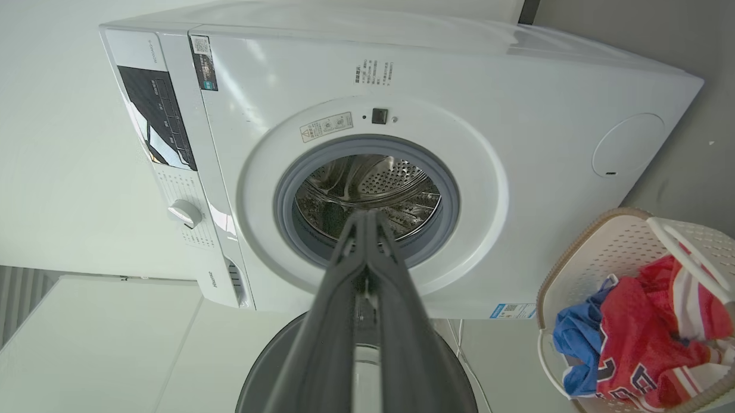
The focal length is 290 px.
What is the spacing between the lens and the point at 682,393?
13.99 inches

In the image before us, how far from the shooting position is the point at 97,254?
4.588 ft

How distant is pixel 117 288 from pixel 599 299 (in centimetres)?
193.5

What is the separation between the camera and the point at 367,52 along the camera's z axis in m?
0.36

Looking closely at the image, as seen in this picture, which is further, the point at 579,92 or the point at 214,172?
the point at 214,172

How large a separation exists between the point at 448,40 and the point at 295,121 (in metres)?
0.25

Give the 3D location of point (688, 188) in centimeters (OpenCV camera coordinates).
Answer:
(49.8, -2.8, 44.3)

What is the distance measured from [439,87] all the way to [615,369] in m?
0.46

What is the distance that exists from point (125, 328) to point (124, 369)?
216 millimetres

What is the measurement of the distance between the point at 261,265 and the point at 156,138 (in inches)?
11.86

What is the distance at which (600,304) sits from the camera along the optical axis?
1.548 feet

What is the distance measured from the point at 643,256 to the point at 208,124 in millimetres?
714

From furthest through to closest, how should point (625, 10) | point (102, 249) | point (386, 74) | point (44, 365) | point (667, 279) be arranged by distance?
1. point (102, 249)
2. point (44, 365)
3. point (625, 10)
4. point (667, 279)
5. point (386, 74)

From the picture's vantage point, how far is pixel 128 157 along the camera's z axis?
107.8 centimetres

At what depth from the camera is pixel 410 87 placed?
1.262 ft

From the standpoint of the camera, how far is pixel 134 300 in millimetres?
1401

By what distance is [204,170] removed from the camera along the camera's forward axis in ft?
1.52

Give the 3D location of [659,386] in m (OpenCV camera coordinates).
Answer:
(0.382, 0.236, 0.370)

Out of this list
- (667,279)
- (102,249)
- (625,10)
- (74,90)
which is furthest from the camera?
(102,249)

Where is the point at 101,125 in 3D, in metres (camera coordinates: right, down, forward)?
(-0.942, -0.288, 0.995)

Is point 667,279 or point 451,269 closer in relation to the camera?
point 667,279

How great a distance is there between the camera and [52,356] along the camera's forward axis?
112.2 cm

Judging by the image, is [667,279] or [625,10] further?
[625,10]
